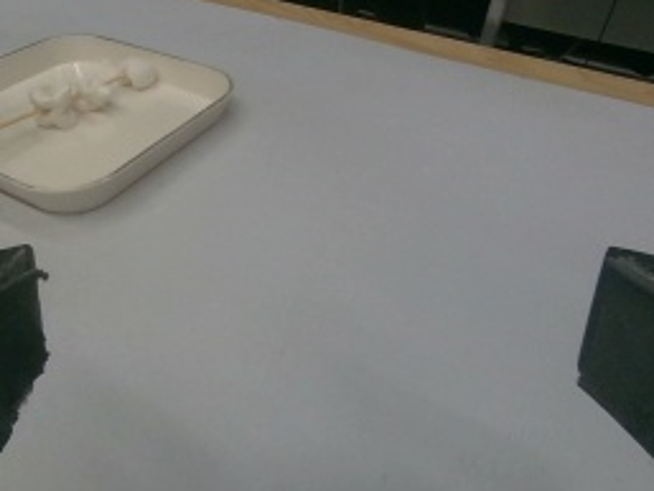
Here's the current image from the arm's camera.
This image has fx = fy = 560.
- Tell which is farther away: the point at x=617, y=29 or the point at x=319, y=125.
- the point at x=617, y=29
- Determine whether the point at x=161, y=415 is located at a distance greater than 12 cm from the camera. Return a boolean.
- true
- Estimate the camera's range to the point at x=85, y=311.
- 20.5 cm, roughly.
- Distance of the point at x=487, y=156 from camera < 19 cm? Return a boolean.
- false
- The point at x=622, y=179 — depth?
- 31.6 cm from the camera.
